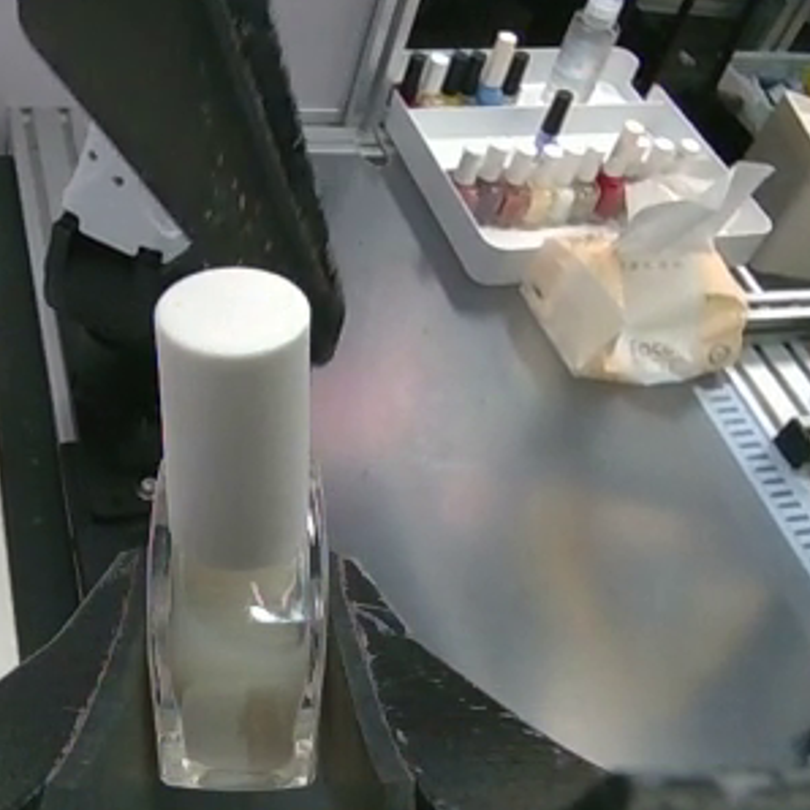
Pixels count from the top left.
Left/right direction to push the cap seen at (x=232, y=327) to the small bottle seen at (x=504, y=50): right.
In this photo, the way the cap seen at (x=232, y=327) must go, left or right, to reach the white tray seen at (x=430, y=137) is right.
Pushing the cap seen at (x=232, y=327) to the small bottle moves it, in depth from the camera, farther
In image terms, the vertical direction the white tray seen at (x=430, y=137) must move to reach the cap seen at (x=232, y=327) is down.
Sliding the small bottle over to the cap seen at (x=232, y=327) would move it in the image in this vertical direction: down.
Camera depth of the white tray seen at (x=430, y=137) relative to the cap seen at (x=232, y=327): farther.
